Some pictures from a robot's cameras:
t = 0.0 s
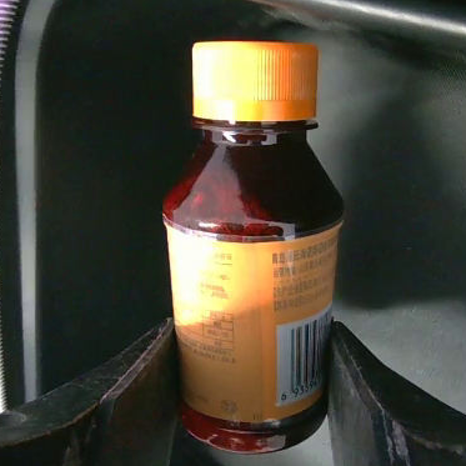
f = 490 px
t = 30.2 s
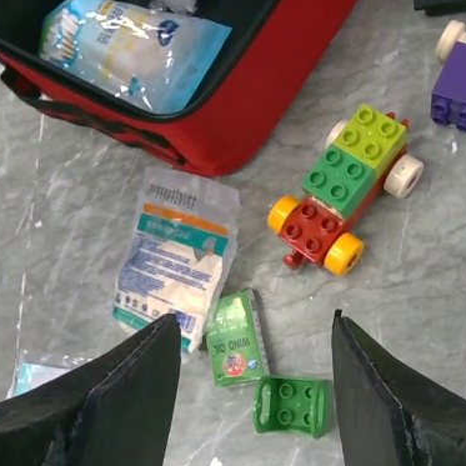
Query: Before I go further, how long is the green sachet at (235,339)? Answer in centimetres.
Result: 6
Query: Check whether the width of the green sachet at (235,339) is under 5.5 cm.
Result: yes
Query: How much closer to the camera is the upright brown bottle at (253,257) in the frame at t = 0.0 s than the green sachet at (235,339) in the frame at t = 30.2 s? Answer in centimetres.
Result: 21
